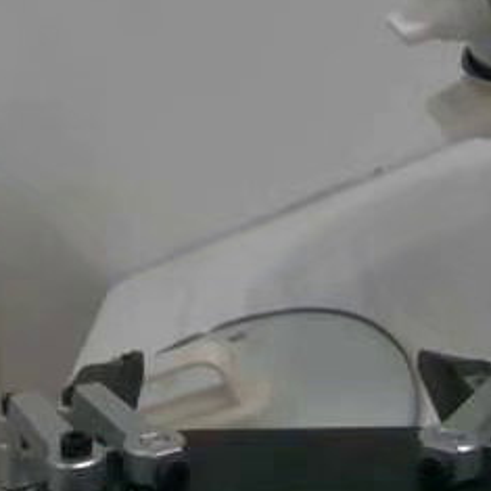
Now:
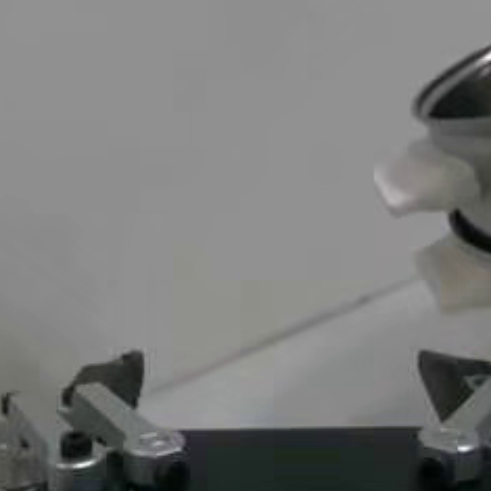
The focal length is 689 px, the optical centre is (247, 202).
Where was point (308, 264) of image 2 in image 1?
[322, 137]
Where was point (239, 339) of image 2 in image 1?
[253, 210]
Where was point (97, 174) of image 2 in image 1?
[117, 43]
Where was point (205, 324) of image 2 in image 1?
[221, 195]
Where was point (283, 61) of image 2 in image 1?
out of view
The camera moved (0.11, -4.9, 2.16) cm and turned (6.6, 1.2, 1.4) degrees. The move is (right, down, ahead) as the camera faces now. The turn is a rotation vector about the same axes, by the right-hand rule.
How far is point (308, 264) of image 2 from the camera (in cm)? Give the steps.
In image 1: (322, 137)
Lens distortion: small
Without the rotation = (322, 137) rotated by (-6.6, -1.2, -1.4) degrees = (306, 215)
Disparity in y = 215 - 264 = -49 px
Pixels from centre = 215 - 202 = 13 px
Depth = (focal length × move down - pixels from centre × move ahead) / disparity = (689 × (-4.9) - 13 × 2.16) / (-49) = (-3376.1 - 28.08) / (-49) = -3404.18 / (-49) = 69.5 cm
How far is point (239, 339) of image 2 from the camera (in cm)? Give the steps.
In image 1: (253, 210)
Lens distortion: small
Without the rotation = (253, 210) rotated by (-6.6, -1.2, -1.4) degrees = (240, 290)
Disparity in y = 290 - 339 = -49 px
Pixels from centre = 290 - 202 = 88 px
Depth = (focal length × move down - pixels from centre × move ahead) / disparity = (689 × (-4.9) - 88 × 2.16) / (-49) = (-3376.1 - 190.08) / (-49) = -3566.18 / (-49) = 72.8 cm
